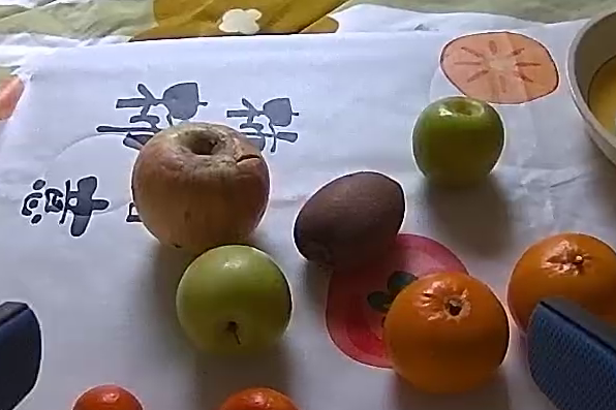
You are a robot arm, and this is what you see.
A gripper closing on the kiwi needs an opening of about 6.4cm.
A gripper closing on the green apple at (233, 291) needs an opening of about 5.4cm.
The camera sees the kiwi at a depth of 39.6cm.
